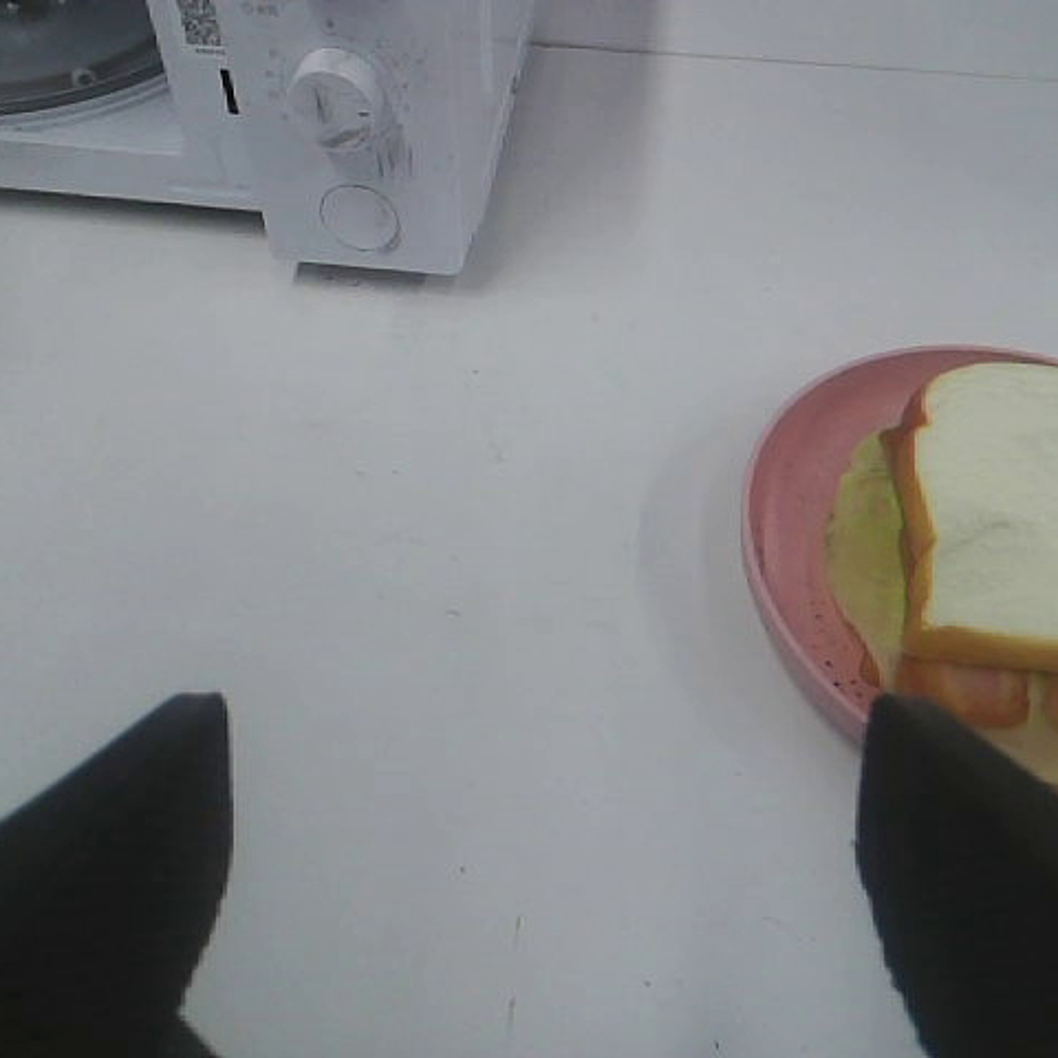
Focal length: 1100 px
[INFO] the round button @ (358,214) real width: 4 cm.
